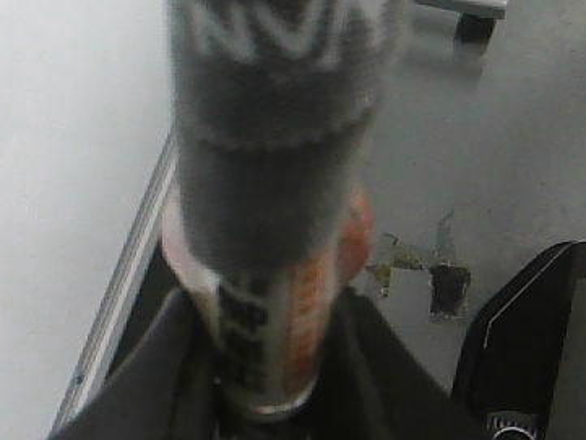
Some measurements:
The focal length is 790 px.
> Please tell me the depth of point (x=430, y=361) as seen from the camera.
1058 mm.
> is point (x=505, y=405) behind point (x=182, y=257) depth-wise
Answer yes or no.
Yes.
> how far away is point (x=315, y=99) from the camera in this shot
60 mm.
